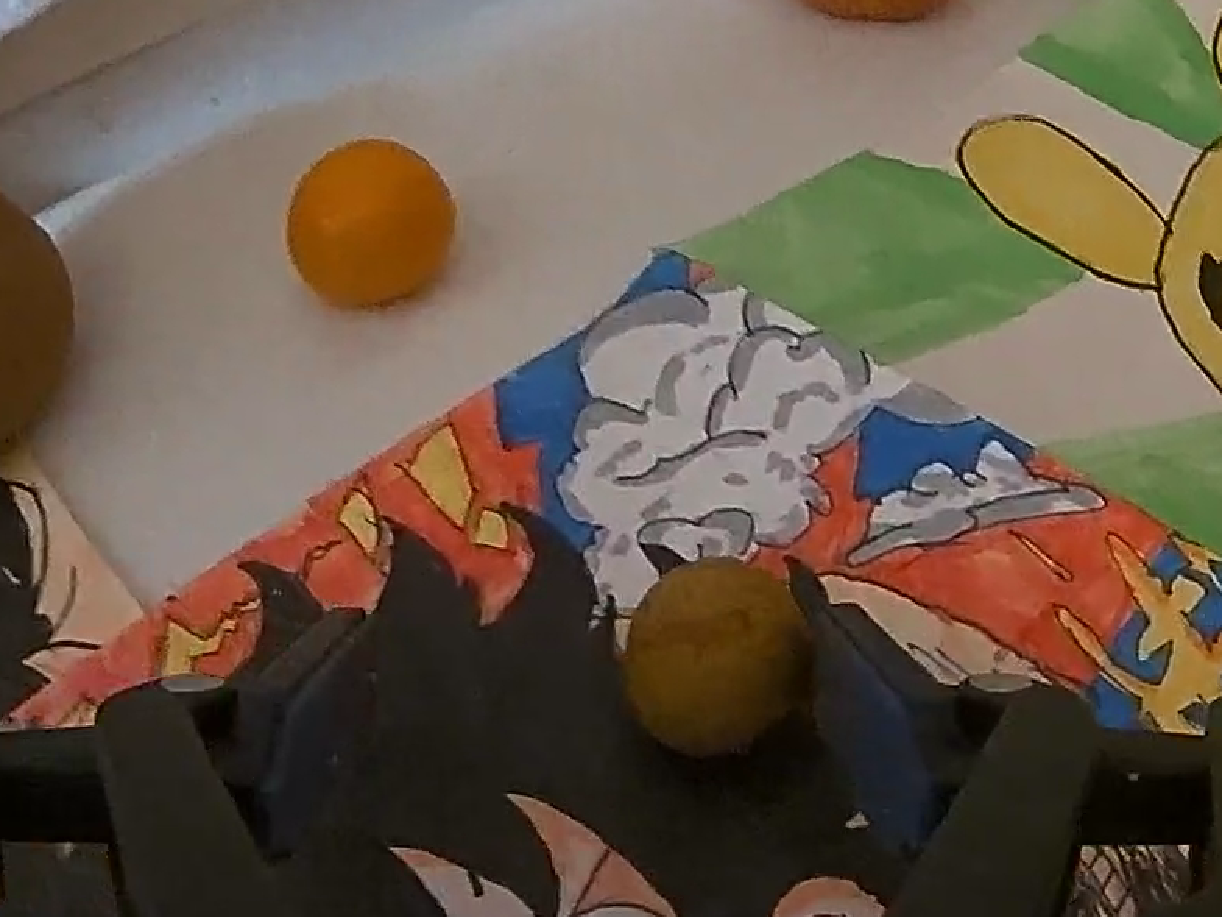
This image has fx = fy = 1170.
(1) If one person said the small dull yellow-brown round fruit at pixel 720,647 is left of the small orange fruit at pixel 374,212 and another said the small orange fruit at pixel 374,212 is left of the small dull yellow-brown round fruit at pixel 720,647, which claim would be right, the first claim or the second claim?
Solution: the second claim
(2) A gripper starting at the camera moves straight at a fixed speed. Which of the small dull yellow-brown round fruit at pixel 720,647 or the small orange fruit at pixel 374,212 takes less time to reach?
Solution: the small dull yellow-brown round fruit
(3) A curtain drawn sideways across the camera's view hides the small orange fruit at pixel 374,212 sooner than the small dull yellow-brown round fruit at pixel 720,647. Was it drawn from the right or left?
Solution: left
